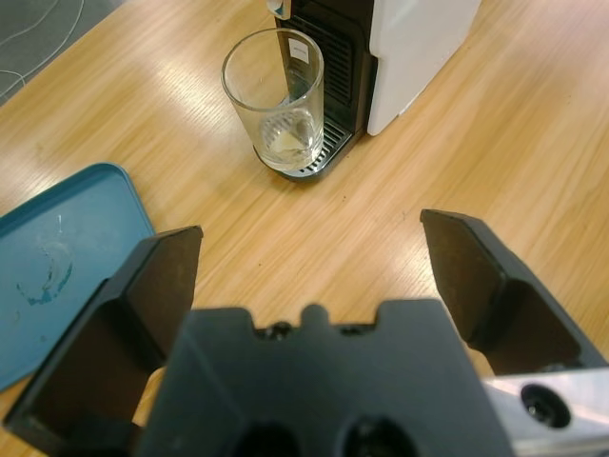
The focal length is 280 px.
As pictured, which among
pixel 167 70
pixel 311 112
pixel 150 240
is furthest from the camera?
pixel 167 70

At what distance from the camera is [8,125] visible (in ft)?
1.114

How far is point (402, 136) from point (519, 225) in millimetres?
142

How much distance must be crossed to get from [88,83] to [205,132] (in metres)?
0.181

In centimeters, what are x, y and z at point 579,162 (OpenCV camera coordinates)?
(26.8, -8.4, 27.6)

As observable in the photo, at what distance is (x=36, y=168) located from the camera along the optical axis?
1.044 feet

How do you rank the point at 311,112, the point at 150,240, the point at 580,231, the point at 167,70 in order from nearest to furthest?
the point at 150,240 < the point at 311,112 < the point at 580,231 < the point at 167,70

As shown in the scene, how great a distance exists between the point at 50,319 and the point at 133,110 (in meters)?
0.242

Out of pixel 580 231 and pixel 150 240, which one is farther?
pixel 580 231

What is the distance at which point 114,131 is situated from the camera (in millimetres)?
325

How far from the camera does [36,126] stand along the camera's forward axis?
336mm

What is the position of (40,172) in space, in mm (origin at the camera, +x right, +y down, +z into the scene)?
(-309, -85, 316)

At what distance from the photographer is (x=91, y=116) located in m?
0.333

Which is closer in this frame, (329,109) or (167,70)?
(329,109)

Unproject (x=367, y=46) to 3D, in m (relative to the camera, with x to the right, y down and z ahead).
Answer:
(0.037, -0.132, 0.185)

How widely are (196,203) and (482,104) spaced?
1.057 ft

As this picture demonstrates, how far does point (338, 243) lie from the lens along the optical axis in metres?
0.271

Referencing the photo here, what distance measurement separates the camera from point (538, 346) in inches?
2.62

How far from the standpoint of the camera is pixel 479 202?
0.272 m

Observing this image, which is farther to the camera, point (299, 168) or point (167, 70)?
point (167, 70)

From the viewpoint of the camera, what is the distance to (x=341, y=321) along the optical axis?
0.252 meters

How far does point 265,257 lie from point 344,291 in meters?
0.083

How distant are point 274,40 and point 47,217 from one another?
0.297 meters
